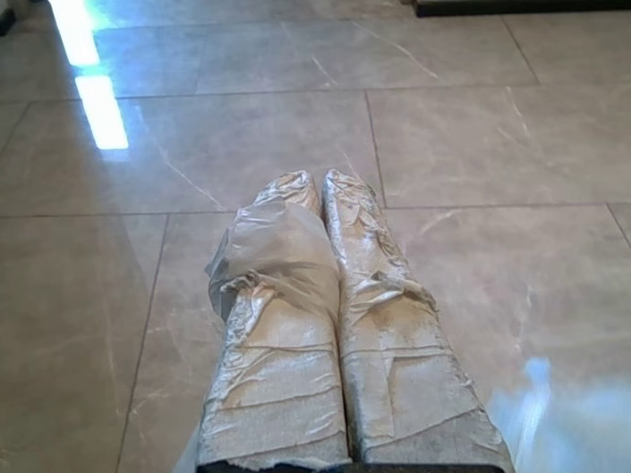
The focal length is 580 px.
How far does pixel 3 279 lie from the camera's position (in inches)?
38.41

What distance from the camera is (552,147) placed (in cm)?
123.7

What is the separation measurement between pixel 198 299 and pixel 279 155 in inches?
15.81

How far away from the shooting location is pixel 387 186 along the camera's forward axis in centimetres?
114.6

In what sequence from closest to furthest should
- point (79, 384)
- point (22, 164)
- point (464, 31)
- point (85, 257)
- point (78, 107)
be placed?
point (79, 384)
point (85, 257)
point (22, 164)
point (78, 107)
point (464, 31)

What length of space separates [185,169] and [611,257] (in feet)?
2.64

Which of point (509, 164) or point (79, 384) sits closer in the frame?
point (79, 384)

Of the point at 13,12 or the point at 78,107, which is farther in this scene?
the point at 13,12

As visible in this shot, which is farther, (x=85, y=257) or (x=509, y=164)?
(x=509, y=164)

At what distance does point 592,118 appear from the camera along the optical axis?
1309 millimetres

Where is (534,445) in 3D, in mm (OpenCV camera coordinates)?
(286, 275, 793)

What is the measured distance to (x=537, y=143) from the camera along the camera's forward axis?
124.7 centimetres

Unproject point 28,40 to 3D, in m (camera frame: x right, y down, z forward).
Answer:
(-0.824, -0.561, 1.585)

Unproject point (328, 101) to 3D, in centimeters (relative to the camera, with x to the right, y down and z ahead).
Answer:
(2.7, -31.5, 135.8)

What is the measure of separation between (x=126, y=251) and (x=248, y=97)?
20.99 inches

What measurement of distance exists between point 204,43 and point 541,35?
35.45 inches

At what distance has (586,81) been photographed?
1.41 metres

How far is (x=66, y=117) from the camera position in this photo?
4.317 ft

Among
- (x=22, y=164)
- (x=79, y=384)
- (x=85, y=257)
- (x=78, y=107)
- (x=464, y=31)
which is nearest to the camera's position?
(x=79, y=384)

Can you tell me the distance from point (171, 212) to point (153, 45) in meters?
0.69

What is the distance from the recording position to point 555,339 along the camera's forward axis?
0.91 m

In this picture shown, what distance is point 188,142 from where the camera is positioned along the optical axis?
124.7 cm

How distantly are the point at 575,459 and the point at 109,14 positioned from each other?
5.347ft
